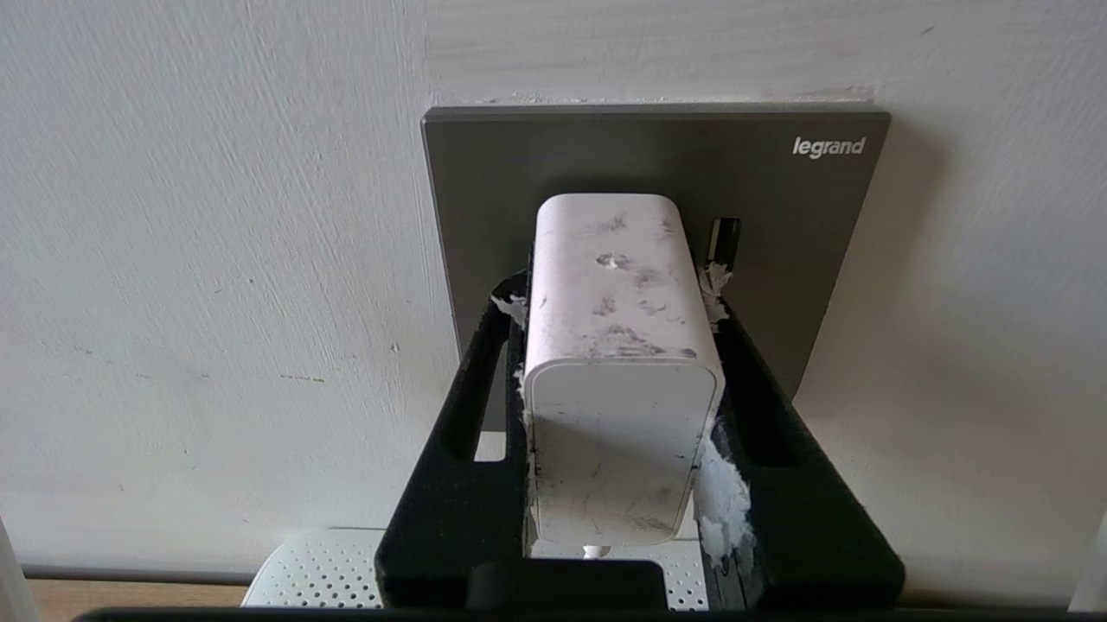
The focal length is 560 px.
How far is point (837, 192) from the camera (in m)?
0.109
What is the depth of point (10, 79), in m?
0.113
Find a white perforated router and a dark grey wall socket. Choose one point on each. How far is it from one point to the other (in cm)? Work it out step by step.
White perforated router: pixel (624, 370), depth ≈ 8.2 cm
Dark grey wall socket: pixel (766, 165), depth ≈ 10.6 cm
Gap in the image plane ≈ 4.7 cm
Depth gap = 10.6 - 8.2 = 2.4 cm
Distance = sqrt(gap in the image plane^2 + depth gap^2) = sqrt(4.7^2 + 2.4^2) = 5.3 cm
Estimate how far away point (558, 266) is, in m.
0.097
